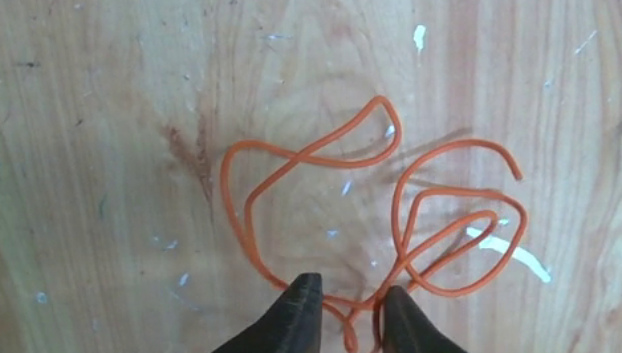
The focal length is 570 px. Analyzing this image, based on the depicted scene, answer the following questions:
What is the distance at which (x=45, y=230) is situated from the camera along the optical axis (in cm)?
16.4

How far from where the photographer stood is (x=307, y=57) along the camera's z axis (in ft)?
0.52

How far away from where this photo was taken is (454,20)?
159mm

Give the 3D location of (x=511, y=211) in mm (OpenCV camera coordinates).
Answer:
(62, 11, 171)

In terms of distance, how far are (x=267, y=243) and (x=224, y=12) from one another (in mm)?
64

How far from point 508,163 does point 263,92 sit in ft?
0.24

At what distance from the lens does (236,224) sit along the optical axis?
0.547 feet

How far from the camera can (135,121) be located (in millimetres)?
159

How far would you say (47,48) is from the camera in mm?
154

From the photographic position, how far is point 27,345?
0.558ft

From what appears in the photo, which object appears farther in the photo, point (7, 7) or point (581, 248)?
point (581, 248)

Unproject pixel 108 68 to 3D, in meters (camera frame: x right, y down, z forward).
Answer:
(-0.053, -0.028, 0.156)

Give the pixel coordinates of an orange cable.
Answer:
(227, 197)

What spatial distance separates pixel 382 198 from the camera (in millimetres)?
168

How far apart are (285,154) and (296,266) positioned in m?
0.03

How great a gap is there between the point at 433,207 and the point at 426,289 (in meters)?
0.03
